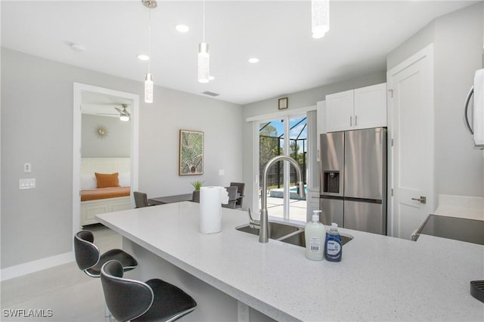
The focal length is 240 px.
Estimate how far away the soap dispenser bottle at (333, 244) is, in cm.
100.7
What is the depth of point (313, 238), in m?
1.032
